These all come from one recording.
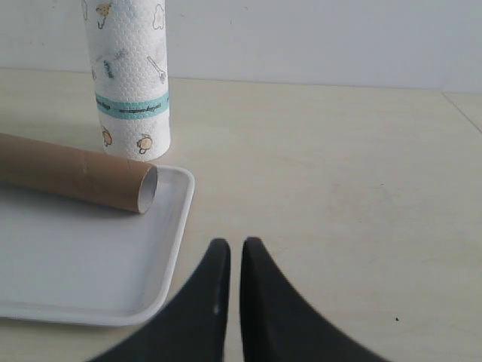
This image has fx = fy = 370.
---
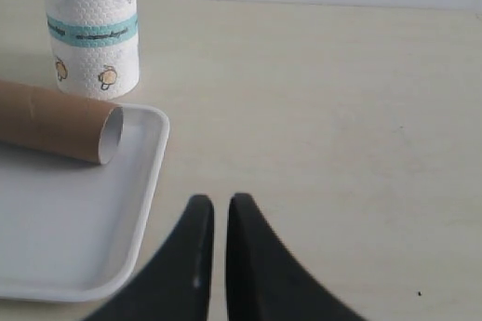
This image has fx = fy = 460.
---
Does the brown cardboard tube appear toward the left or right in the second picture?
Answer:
left
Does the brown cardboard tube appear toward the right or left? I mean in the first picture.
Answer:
left
